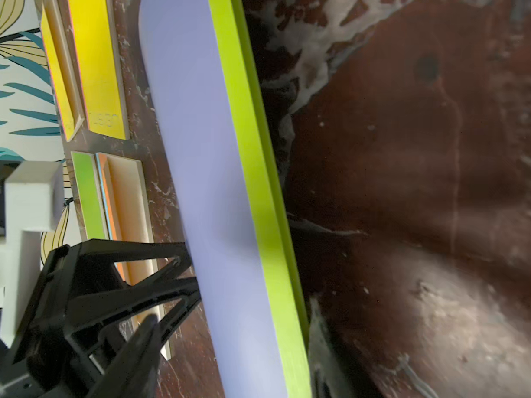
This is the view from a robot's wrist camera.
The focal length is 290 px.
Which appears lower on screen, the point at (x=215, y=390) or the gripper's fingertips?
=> the point at (x=215, y=390)
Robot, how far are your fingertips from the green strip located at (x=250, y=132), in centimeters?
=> 6.0
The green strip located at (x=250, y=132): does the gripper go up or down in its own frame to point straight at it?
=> up
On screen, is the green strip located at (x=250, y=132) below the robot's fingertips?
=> no
